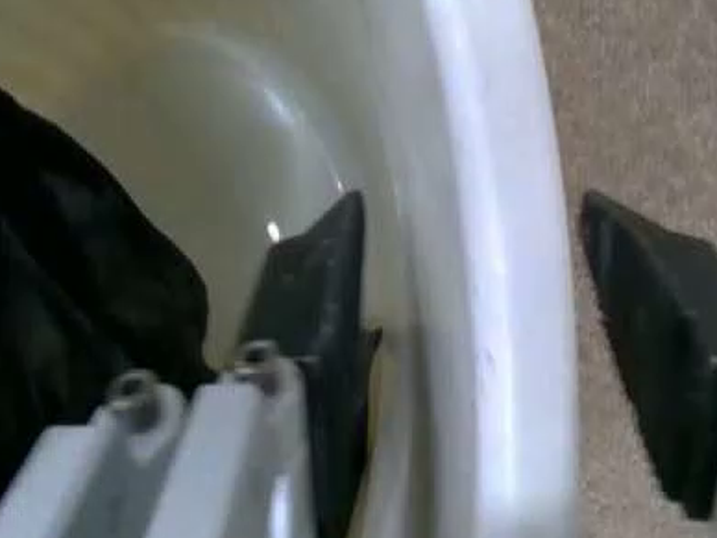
What distance is point x=636, y=95 from the camera at?
approximately 12.3 inches
how far away is point x=618, y=4 from the camera in this shot
approximately 12.4 inches
Distance from camera to point x=631, y=483: does it exceed 6 inches? Write 1 for yes and 0 for no.
1
What's the distance between point x=566, y=56 and point x=618, y=169?
approximately 2.1 inches
What's the camera depth reading for point x=566, y=56?
approximately 12.5 inches
